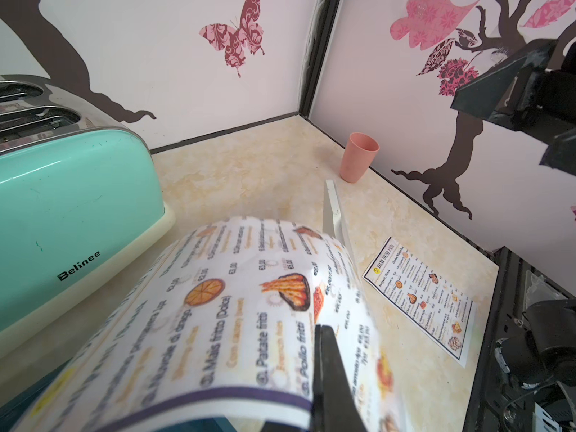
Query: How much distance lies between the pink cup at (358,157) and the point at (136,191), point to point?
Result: About 17.5 inches.
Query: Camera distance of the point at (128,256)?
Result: About 14.5 inches.
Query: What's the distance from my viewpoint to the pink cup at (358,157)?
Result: About 22.1 inches.
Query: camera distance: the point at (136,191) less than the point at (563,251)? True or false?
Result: True.
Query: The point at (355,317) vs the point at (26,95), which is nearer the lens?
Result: The point at (355,317).
